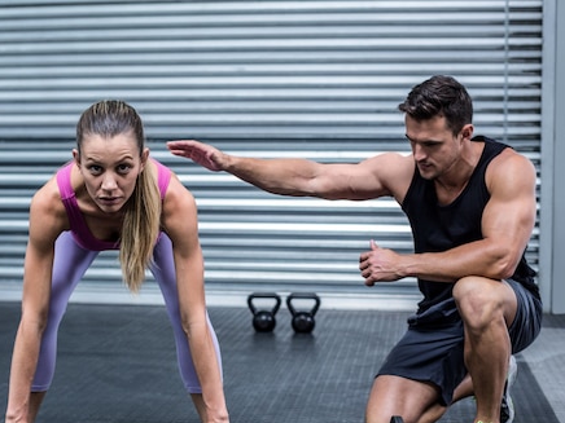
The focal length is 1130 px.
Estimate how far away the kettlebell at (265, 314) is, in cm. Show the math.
Edges: (264, 292), (264, 333)
True span ≈ 19.0 cm
Apparent span = 333 − 292 = 41 px
Depth = focal length × true span ÷ apparent span = 1130 × 19.0 ÷ 41 = 523.7 cm
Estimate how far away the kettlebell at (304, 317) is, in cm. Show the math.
Edges: (303, 292), (303, 334)
True span ≈ 19.2 cm
Apparent span = 334 − 292 = 42 px
Depth = focal length × true span ÷ apparent span = 1130 × 19.2 ÷ 42 = 516.6 cm
